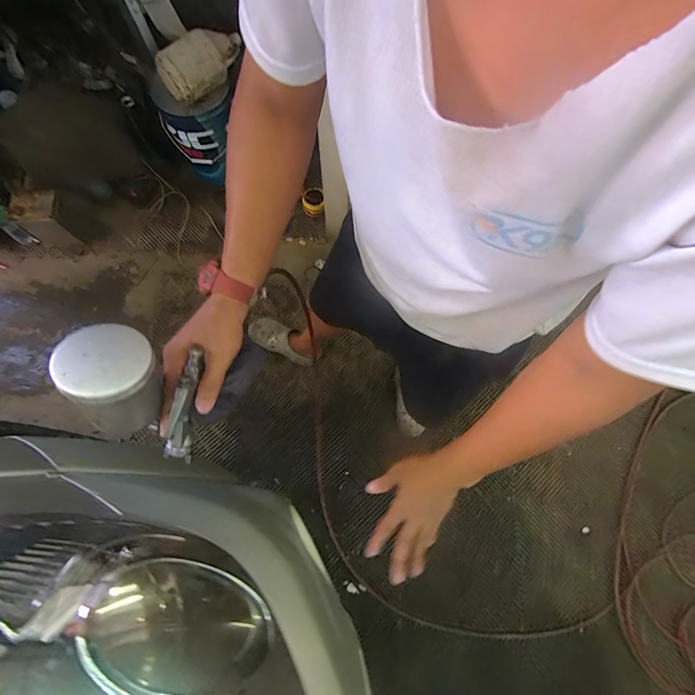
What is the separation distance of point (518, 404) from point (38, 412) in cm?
172.3

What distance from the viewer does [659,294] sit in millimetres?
225

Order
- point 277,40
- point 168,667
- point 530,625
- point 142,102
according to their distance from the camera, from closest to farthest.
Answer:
point 277,40 → point 168,667 → point 530,625 → point 142,102

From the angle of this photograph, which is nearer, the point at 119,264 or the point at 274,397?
the point at 274,397

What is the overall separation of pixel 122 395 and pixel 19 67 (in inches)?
83.12

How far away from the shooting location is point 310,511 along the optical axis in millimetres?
1285

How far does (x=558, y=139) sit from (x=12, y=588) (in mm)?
606

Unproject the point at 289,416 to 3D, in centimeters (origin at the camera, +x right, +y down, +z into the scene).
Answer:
(-21.9, 26.3, 138.0)

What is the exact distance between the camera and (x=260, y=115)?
1.197ft

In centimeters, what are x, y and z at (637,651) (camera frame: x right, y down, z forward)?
(95.1, 99.6, 118.9)

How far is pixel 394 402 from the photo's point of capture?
1.420m

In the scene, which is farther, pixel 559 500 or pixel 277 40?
pixel 559 500

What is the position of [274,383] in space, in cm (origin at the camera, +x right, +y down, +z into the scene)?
(-27.3, 13.6, 136.3)

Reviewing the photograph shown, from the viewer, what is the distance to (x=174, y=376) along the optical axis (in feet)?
1.370

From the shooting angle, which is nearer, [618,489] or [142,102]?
[618,489]

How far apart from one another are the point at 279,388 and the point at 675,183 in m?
1.281

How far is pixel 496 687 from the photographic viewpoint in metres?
1.391

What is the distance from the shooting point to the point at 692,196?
17.8 cm

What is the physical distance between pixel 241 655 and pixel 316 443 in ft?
2.921

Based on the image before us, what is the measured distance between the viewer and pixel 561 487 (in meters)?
1.355

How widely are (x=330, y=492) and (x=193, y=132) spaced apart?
1.440m

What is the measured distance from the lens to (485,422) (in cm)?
43.3

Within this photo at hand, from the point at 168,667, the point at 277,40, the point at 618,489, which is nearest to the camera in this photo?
the point at 277,40
